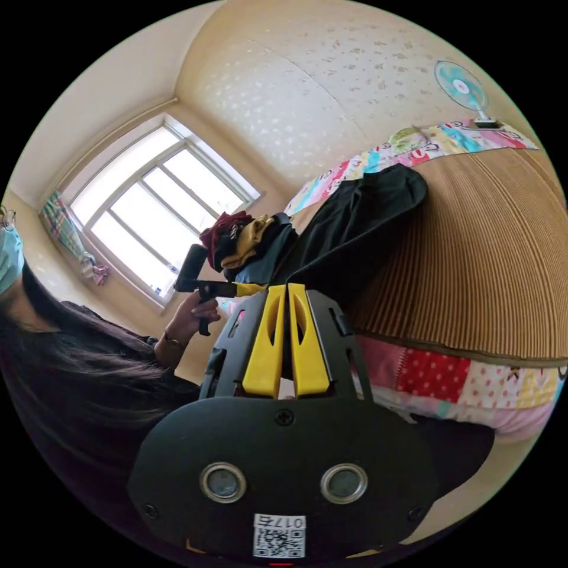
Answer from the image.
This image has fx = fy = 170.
real distance the spot at 274,271 to the spot at 137,251 (feet) = 5.9
depth of the spot at 137,251 (feet) = 4.6
nearest to cam (the spot at 160,243|the spot at 274,165) = spot at 160,243
depth of the spot at 274,271 (feet) = 2.6
true distance the spot at 160,243 to the spot at 274,165 (feet) = 5.6
